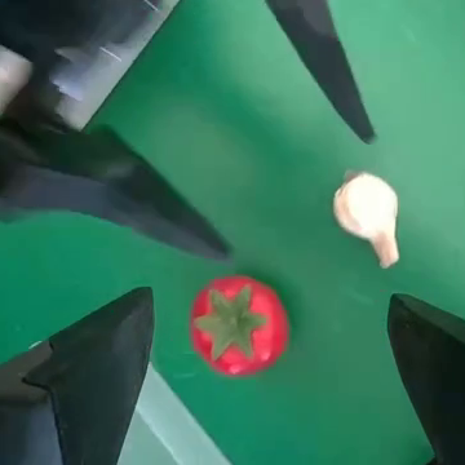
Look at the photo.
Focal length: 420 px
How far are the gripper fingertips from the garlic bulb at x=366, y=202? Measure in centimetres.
17.6

